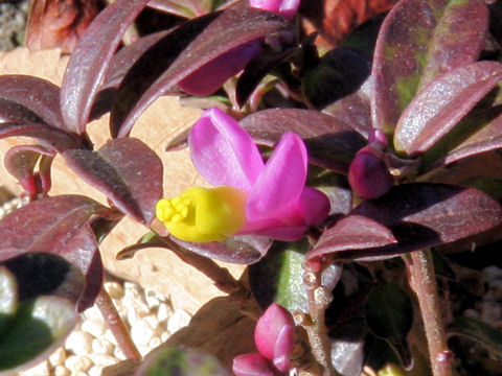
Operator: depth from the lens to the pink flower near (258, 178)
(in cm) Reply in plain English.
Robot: The distance between the lens and the pink flower near (258, 178) is 16.8 centimeters.
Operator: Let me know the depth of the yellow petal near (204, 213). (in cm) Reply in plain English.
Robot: From the lens, the yellow petal near (204, 213) is about 16.5 centimeters away.
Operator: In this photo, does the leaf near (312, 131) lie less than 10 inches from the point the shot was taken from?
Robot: yes
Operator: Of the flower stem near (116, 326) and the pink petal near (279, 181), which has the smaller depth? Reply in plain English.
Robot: In this photo, of the flower stem near (116, 326) and the pink petal near (279, 181), the one closer to the camera is the pink petal.
